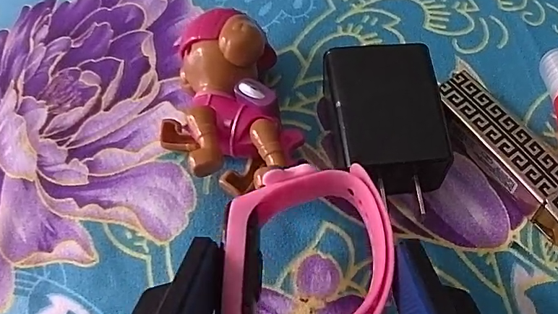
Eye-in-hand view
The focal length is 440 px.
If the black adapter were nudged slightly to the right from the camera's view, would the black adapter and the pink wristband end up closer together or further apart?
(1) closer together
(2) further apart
2
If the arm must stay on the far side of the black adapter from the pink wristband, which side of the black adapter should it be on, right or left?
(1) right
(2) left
1
